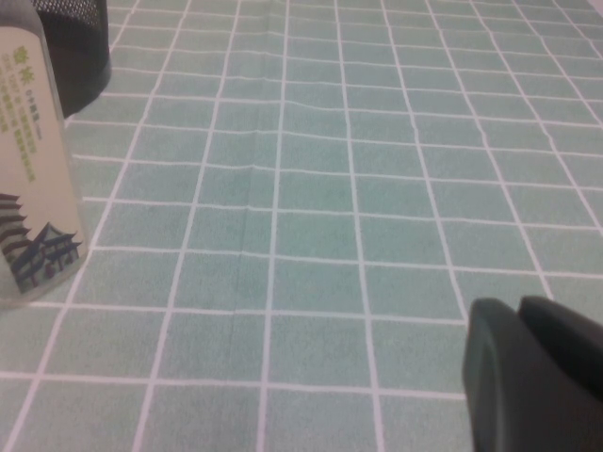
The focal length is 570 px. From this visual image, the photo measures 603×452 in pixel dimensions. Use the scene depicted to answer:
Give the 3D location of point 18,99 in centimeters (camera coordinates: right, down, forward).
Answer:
(-11.0, -5.4, 22.5)

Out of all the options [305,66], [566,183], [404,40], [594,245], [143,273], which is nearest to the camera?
[143,273]

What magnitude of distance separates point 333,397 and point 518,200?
0.660 feet

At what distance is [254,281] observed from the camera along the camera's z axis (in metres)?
0.305

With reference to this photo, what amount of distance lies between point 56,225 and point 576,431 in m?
0.252

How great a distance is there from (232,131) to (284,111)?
4.9cm

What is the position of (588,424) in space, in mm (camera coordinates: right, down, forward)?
(36, 23, 72)

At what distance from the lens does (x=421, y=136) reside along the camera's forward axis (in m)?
0.428

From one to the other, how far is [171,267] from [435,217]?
16.4cm

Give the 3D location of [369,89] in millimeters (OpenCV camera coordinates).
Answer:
(58, -123, 474)

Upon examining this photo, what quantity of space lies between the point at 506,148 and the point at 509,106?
2.56 inches

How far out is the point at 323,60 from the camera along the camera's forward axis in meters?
0.506

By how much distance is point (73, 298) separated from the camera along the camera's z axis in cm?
28.7

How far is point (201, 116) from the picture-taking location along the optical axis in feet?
1.382

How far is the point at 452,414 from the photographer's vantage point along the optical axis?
257mm

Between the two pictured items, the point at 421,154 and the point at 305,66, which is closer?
the point at 421,154

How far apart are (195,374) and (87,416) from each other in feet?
0.156

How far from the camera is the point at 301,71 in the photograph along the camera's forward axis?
1.598ft

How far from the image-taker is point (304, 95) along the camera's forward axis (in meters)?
0.457

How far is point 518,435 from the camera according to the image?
0.069 meters

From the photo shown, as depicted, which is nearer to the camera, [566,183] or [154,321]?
[154,321]

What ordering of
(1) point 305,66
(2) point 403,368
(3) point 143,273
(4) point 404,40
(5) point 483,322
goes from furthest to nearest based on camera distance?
(4) point 404,40 → (1) point 305,66 → (3) point 143,273 → (2) point 403,368 → (5) point 483,322

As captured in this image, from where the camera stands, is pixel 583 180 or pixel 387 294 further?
pixel 583 180
